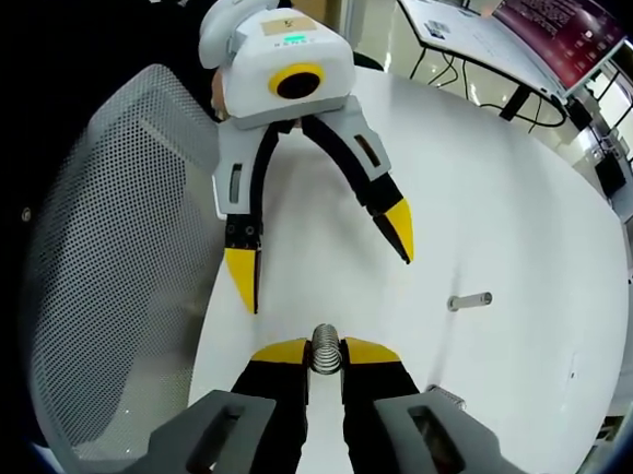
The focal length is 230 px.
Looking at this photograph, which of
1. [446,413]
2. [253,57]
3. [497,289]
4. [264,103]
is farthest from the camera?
[497,289]

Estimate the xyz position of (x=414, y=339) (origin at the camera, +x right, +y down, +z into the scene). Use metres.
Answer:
(0.094, 0.098, 0.193)

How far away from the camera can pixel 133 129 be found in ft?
0.435

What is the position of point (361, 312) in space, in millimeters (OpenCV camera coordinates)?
(41, 70, 203)

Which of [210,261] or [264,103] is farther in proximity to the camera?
[210,261]

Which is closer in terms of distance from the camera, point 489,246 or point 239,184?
point 239,184

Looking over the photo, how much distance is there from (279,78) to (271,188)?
16.6cm

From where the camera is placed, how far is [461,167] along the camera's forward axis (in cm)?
26.2

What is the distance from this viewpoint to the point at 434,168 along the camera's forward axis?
0.259 m

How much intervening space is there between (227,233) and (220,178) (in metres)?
0.036

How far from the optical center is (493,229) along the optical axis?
232 mm

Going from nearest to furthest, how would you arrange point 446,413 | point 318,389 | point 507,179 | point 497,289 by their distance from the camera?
point 446,413 → point 318,389 → point 497,289 → point 507,179

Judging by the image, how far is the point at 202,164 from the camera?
21.7cm

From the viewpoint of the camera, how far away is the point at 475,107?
0.318 m

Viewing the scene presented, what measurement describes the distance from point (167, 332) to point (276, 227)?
16.7cm

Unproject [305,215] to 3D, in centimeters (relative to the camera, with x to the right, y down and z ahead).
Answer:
(-1.1, -2.2, 23.6)

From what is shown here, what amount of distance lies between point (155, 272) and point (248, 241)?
125 mm

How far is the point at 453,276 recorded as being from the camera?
0.700 feet

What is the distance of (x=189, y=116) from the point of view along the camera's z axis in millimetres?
175

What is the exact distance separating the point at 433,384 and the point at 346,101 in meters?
0.261

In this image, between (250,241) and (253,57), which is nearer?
(253,57)

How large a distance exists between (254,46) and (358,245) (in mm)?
191

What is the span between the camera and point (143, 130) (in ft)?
0.464
